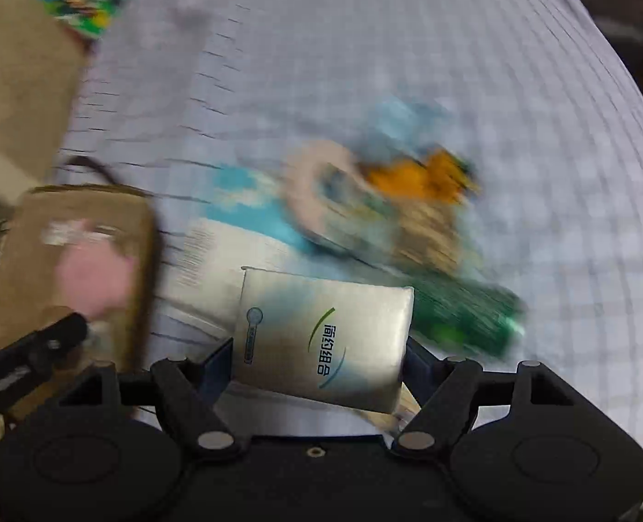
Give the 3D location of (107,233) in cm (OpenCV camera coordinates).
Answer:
(-22.2, -2.8, 30.8)

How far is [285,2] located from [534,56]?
0.39 m

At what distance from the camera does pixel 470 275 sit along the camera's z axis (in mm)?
256

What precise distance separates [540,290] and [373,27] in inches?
14.85

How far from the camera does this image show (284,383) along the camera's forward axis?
11.5 cm

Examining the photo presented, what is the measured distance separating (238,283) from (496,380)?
0.715 feet

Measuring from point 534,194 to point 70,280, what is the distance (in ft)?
1.51

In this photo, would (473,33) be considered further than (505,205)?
Yes

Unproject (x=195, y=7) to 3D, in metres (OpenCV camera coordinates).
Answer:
(-0.219, -0.446, 0.451)

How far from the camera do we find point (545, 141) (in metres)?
0.28

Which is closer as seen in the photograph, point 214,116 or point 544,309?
point 544,309

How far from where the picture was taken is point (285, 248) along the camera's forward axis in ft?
0.91

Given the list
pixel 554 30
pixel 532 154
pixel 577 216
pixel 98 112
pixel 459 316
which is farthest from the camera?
pixel 98 112

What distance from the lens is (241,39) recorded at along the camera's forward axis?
0.41 metres

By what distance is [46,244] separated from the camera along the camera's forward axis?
30.4 centimetres

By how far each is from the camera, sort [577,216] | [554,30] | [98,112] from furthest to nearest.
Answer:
[98,112] → [554,30] → [577,216]

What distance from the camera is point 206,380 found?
103 mm

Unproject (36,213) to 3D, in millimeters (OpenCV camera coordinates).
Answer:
(-319, -52, 283)

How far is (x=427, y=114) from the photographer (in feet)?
0.83

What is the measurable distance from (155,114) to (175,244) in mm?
184

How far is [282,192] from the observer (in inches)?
10.59

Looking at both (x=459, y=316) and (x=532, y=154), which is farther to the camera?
(x=532, y=154)

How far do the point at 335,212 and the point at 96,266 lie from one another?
238 mm
